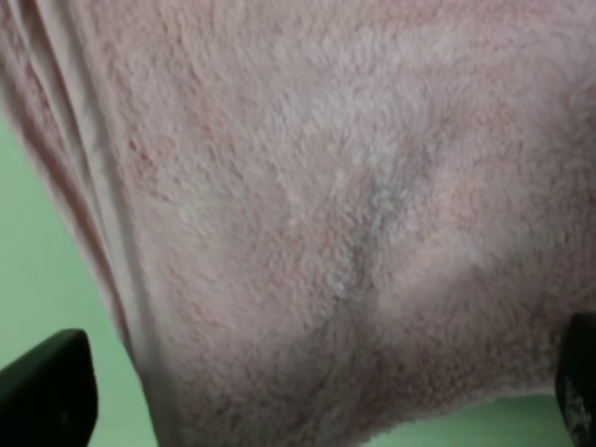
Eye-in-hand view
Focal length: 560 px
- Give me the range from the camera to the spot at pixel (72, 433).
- 9 centimeters
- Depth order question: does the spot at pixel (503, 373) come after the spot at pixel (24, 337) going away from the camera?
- no
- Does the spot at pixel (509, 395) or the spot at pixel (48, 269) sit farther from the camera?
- the spot at pixel (48, 269)
